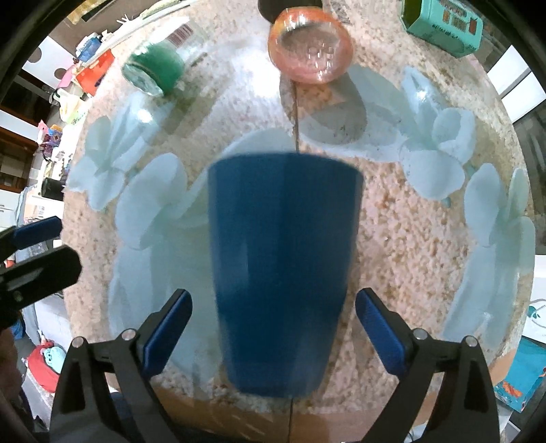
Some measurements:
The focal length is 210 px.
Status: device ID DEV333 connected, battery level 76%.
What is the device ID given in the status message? DEV333
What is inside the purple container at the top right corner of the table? The container there is green, not purple.
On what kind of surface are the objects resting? They are resting on a speckled table decorated with pale blue-grey flower shapes.
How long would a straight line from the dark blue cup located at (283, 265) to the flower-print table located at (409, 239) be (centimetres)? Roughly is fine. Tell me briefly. 11 centimetres or so.
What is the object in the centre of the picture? A dark blue cup
